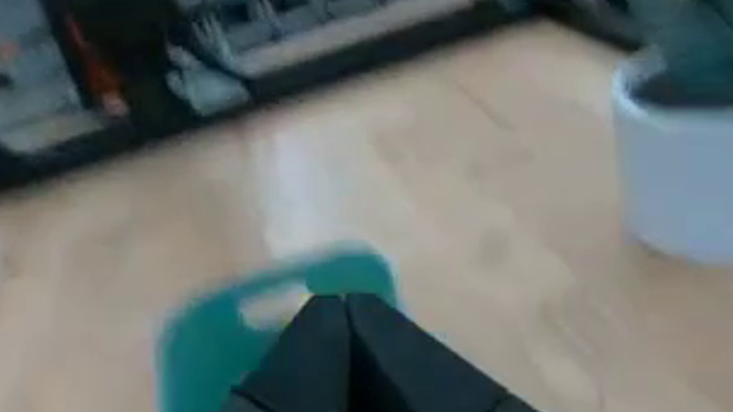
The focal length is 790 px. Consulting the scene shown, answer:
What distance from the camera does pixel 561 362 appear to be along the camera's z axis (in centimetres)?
34.8

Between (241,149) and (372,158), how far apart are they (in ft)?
0.420

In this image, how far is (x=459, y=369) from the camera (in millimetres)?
81

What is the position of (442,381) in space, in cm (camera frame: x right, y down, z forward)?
(0.7, 1.7, 7.7)

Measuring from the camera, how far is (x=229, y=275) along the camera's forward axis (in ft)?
1.525

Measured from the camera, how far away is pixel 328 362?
0.265ft

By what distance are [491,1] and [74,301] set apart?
465 mm

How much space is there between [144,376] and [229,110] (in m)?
0.339

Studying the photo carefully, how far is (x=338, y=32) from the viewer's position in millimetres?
782

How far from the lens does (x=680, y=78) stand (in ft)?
1.249

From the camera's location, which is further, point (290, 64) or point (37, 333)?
point (290, 64)

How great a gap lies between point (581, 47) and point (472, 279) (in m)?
0.306

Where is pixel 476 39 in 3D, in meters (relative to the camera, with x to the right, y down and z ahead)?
(0.095, -0.149, 0.714)

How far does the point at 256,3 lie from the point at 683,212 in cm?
184.4

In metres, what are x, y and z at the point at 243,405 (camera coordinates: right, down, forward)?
(-0.011, 0.018, 0.070)

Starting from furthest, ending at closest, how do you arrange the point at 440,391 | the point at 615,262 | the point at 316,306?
the point at 615,262 → the point at 316,306 → the point at 440,391

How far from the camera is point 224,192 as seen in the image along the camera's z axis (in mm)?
562

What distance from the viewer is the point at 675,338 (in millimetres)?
348

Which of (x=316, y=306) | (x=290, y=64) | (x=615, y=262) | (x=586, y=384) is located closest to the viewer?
(x=316, y=306)

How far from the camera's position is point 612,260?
0.401 meters

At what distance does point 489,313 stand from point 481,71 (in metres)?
0.309

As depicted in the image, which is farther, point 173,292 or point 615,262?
point 173,292

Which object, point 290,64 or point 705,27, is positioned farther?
point 290,64
